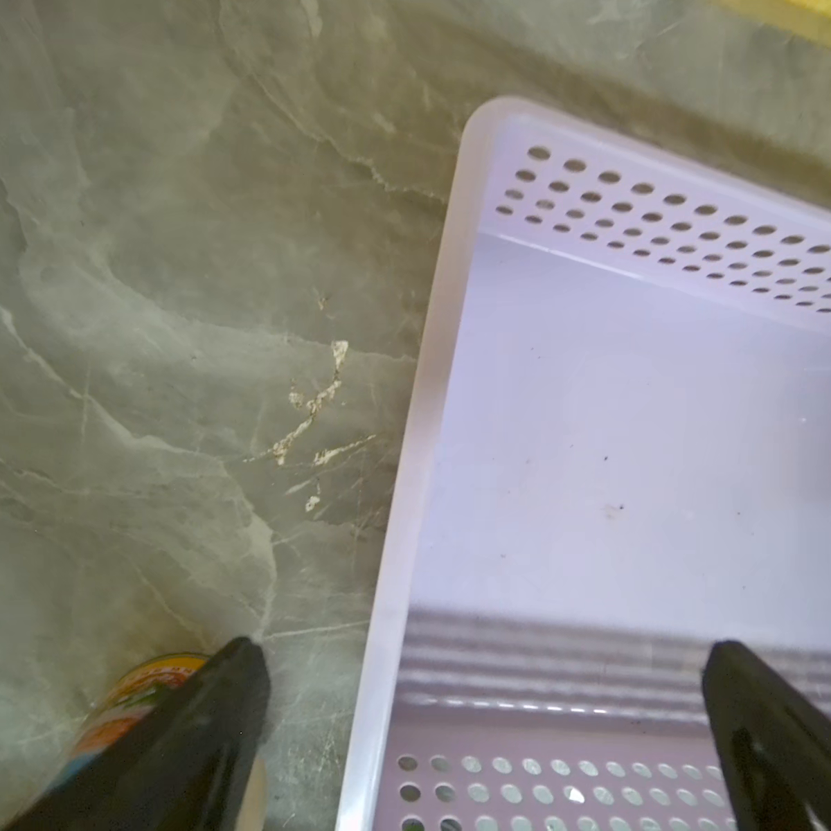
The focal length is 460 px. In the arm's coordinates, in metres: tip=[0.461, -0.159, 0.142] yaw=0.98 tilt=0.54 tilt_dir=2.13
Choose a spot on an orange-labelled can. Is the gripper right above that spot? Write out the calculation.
Orange-labelled can: pixel (147, 690)
Where the gripper would land: (411, 520)
Gap right in the image ~ -0.106 m
Gap up in the image ~ -0.052 m
Image right, in the arm's axes = (cos(yaw), sin(yaw)) = (cos(0.98), sin(0.98)) = (0.557, 0.830)
Image up, in the arm's axes = (-sin(yaw), cos(yaw)) = (-0.830, 0.557)
Move = gap right * image right + gap up * image up = -0.106 * (0.557, 0.830) + (-0.052) * (-0.830, 0.557) = (-0.016, -0.117) m
Goal = tip + move = (0.461, -0.159) + (-0.016, -0.117) = (0.445, -0.276) m
Length of the move = sqrt((-0.016)**2 + (-0.117)**2) = 0.118 m
Lined up (within 0.02 m)? 0.118 >= 0.02, so no
